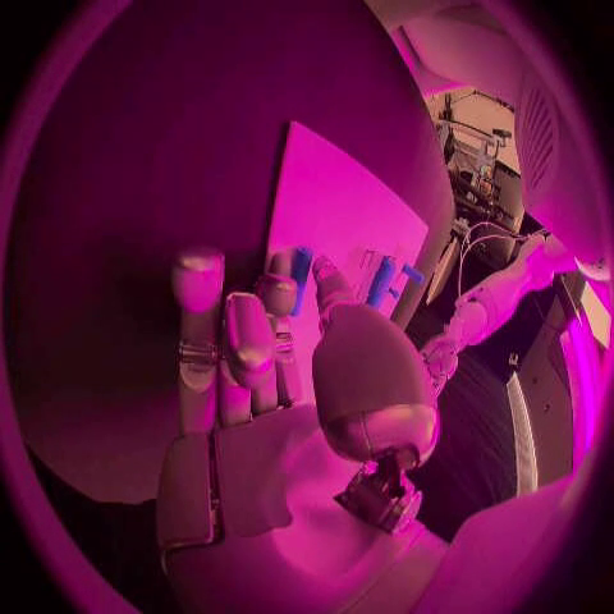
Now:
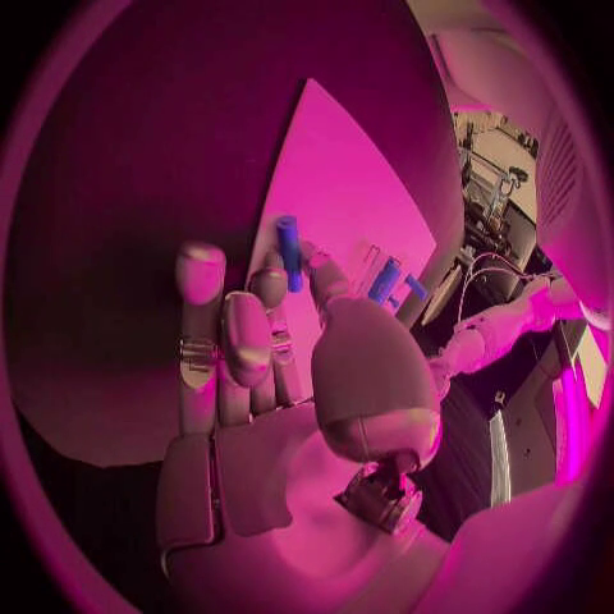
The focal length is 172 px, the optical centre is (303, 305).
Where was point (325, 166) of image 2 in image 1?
[321, 197]
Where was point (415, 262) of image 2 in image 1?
[408, 254]
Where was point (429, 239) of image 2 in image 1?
[420, 227]
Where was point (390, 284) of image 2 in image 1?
[388, 279]
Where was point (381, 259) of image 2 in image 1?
[376, 260]
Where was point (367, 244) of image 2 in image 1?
[363, 251]
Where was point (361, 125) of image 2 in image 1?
[347, 151]
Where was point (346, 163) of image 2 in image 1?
[337, 188]
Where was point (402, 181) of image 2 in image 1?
[388, 186]
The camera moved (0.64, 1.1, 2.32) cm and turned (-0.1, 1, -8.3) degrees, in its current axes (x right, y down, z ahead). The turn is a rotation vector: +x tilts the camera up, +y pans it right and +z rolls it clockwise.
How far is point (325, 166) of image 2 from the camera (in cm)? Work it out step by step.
Match in image 1: (321, 197)
Lens distortion: too large to triangulate
Depth by eye ≈ 10.8 cm
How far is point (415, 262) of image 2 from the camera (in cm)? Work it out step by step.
Match in image 1: (408, 254)
Lens distortion: too large to triangulate
Depth by eye ≈ 29.4 cm
